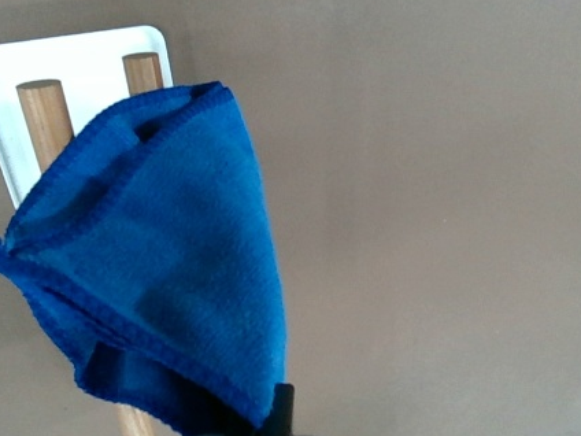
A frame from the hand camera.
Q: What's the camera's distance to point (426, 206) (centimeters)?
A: 46.3 cm
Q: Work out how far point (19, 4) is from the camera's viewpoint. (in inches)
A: 11.5 in
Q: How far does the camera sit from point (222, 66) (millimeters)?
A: 347 mm
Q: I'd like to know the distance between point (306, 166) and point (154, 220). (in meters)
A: 0.263 m
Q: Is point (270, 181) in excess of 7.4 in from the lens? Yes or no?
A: Yes
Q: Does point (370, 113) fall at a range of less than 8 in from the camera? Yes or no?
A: No
